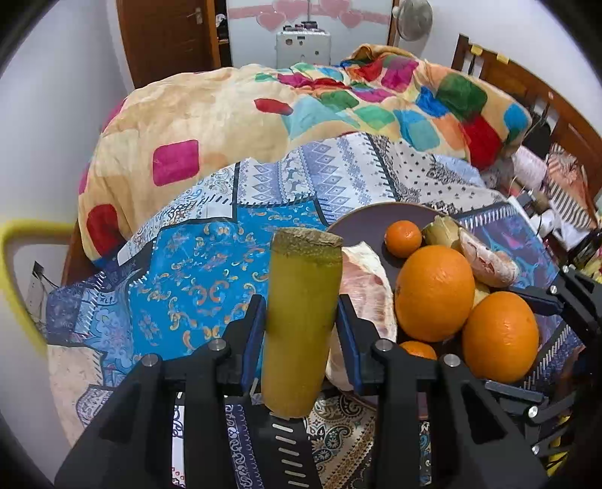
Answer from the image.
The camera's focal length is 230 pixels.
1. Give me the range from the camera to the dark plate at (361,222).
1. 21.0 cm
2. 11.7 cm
1. 21.0 cm
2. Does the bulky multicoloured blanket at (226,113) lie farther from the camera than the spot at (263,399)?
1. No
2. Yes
2. Yes
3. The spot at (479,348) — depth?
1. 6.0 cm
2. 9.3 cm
2. 9.3 cm
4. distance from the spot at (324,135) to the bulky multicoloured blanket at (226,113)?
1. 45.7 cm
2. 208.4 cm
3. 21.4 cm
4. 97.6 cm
3. 21.4 cm
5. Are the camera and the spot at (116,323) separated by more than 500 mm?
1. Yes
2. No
2. No
